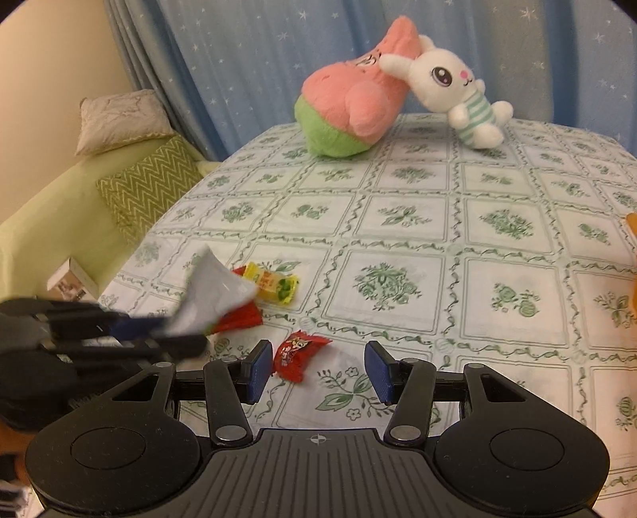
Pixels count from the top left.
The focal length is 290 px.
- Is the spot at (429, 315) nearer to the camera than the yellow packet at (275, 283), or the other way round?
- the spot at (429, 315)
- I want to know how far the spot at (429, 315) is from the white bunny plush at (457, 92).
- 0.294 m
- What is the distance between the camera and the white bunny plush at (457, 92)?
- 0.292 m
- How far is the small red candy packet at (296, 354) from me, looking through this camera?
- 0.190 m
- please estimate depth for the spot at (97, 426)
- 0.048 m
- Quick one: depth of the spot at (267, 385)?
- 0.185 m
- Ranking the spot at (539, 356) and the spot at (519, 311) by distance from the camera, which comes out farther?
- the spot at (519, 311)
